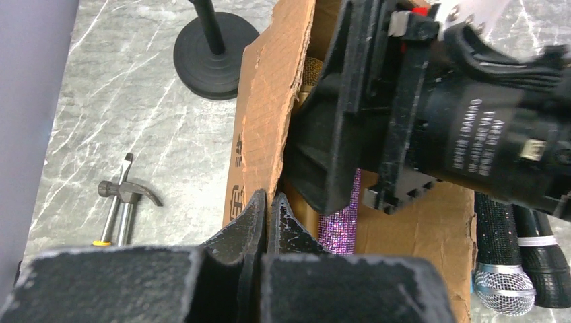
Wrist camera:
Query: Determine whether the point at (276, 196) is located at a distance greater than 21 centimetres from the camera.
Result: no
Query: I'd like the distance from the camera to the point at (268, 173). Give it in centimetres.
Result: 13.8 centimetres
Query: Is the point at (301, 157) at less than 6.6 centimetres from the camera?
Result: no
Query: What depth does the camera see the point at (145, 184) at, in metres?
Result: 0.328 metres
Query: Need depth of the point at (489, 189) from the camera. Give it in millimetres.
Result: 118 millimetres
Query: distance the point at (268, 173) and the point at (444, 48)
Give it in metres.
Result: 0.093 metres
